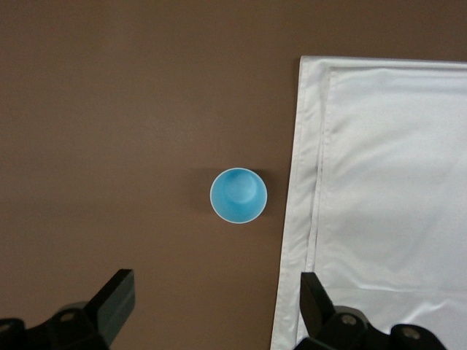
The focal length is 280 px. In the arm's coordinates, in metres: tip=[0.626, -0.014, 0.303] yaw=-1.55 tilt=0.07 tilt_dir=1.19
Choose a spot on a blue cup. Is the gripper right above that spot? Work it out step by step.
Blue cup: at (238, 192)
Going straight down, the gripper lands at: (240, 205)
Offset right in the picture ≈ -0.004 m
Offset up in the picture ≈ 0.019 m
Picture right, in the arm's axes = (cos(yaw), sin(yaw)) = (cos(-1.55), sin(-1.55)) = (0.021, -1.000)
Picture up, in the arm's axes = (-sin(yaw), cos(yaw)) = (1.000, 0.021)
Move = offset right * picture right + offset up * picture up = -0.004 * (0.021, -1.000) + 0.019 * (1.000, 0.021) = (0.019, 0.004) m
Goal = tip + move = (0.626, -0.014) + (0.019, 0.004) = (0.645, -0.010) m
Length of the move = sqrt(0.019^2 + 0.004^2) = 0.019 m
Lined up (within 0.02 m)? 0.019 < 0.02, so yes
